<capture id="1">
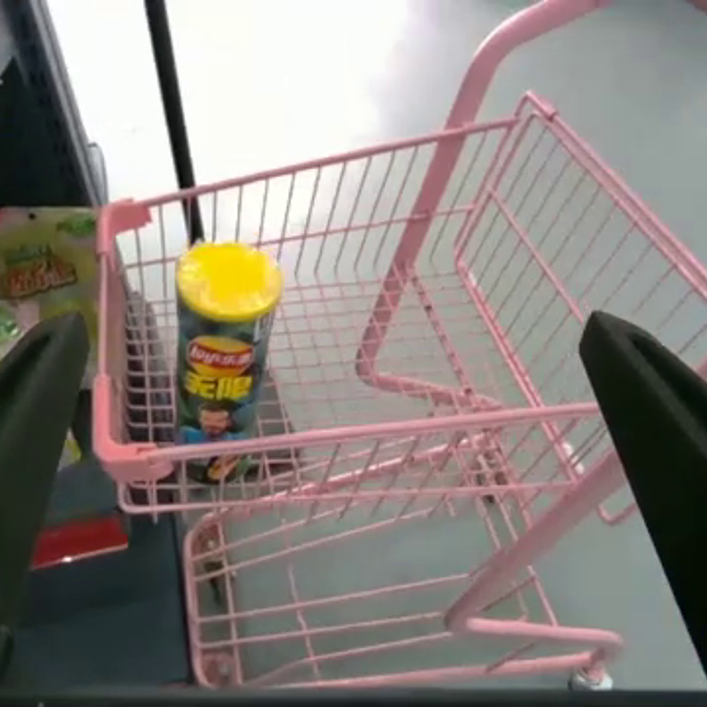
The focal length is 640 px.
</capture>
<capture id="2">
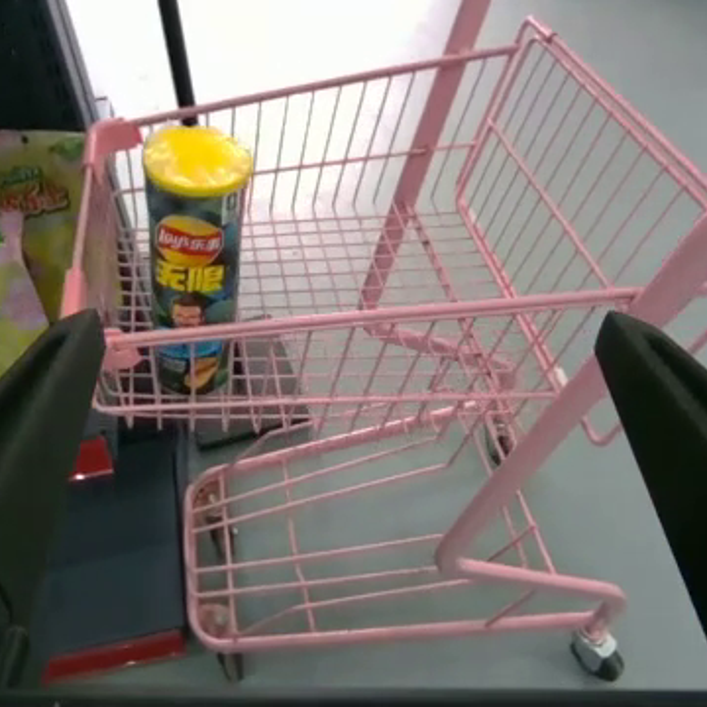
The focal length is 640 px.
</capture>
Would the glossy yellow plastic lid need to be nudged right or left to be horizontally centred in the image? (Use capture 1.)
right
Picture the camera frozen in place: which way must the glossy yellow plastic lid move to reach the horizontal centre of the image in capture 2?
right
